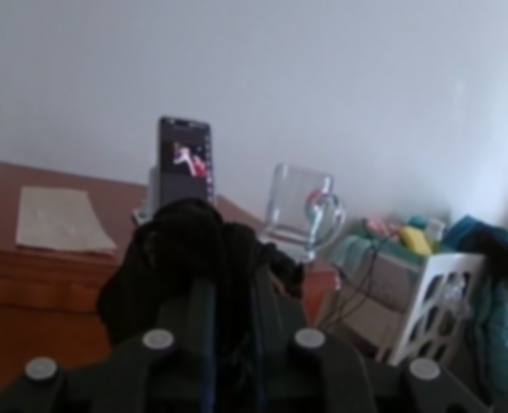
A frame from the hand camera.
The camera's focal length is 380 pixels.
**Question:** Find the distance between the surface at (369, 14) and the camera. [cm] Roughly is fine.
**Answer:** about 87 cm

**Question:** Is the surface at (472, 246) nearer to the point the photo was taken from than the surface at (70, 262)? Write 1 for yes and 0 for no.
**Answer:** 0

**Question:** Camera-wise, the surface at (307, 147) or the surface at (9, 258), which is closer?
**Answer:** the surface at (9, 258)

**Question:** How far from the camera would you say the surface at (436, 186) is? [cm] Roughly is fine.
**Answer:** about 119 cm

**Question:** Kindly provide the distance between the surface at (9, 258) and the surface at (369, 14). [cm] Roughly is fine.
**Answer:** about 97 cm

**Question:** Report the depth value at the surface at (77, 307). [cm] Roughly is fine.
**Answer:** about 36 cm

